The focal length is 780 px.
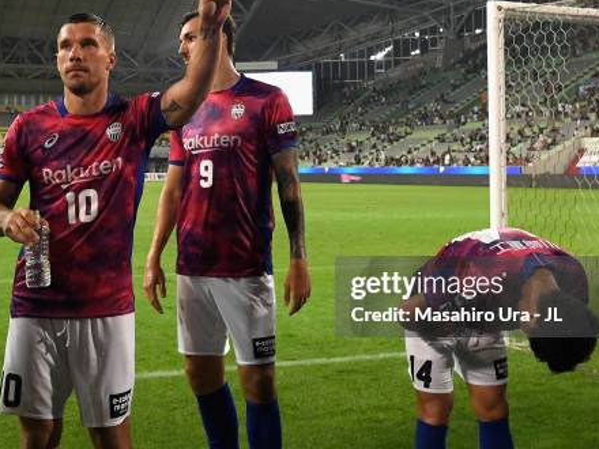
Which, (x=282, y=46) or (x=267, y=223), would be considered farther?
(x=282, y=46)

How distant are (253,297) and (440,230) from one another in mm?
11284

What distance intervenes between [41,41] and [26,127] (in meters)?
53.2

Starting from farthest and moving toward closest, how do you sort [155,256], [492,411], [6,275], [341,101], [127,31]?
1. [341,101]
2. [127,31]
3. [6,275]
4. [155,256]
5. [492,411]

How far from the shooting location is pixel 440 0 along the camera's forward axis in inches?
1879

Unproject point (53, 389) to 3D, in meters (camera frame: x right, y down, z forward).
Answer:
(-0.86, 0.58, 2.69)

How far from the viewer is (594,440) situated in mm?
4065

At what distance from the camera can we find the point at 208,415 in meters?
3.33

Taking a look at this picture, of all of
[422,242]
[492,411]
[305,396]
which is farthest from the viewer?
[422,242]

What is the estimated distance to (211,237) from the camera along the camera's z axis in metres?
3.35

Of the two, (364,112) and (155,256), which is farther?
(364,112)

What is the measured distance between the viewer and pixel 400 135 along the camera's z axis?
46.9 m

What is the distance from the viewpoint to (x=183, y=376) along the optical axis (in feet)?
17.1

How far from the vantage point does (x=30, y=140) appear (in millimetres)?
2715

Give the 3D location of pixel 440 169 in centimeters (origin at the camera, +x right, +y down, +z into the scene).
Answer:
(642, -252, 3579)

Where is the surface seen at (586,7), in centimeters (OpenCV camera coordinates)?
(221, -168, 607)

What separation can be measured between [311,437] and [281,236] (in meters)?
9.72

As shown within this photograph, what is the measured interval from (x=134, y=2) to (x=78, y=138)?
148 feet

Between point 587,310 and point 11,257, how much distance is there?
31.7 ft

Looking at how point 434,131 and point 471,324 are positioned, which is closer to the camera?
point 471,324

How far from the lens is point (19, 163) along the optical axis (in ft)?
8.95

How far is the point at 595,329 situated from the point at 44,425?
192 centimetres

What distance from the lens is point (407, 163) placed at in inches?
1667
